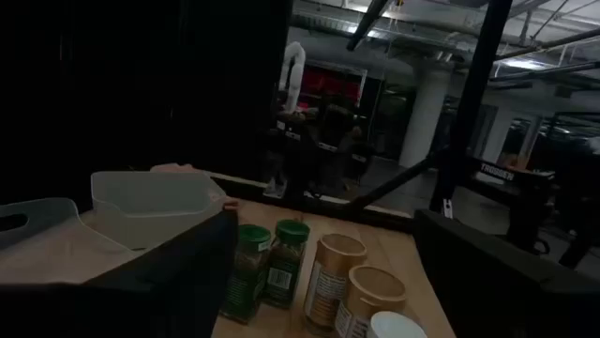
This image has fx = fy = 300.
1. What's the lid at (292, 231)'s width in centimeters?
4.3 centimetres
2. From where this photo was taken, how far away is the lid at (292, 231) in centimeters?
38.0 centimetres
